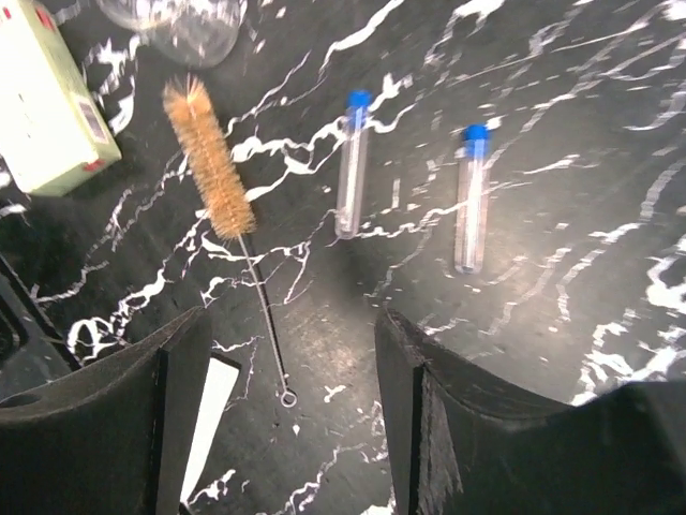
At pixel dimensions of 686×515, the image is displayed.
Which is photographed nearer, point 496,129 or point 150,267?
point 496,129

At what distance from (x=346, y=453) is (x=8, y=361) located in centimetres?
24.9

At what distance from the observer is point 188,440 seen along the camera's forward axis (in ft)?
0.388

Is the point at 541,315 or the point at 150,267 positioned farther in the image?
the point at 150,267

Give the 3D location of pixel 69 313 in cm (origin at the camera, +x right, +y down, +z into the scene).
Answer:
(-19.0, 3.9, 30.9)

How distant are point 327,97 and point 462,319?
0.155 m

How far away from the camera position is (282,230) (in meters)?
0.288

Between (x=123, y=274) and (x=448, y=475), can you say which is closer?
(x=448, y=475)

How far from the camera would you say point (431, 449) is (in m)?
0.080

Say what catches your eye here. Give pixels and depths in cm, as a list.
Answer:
- brush (207, 162): 26.9 cm

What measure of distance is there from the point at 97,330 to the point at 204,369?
0.700 ft

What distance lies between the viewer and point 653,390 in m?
0.035

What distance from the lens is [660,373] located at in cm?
26.6

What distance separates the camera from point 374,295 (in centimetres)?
28.3

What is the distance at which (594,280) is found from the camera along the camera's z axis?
10.56 inches

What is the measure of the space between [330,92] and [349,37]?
3.4 centimetres

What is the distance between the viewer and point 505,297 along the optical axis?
0.900 feet

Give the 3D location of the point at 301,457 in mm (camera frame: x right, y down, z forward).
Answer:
(-27, 128, 293)
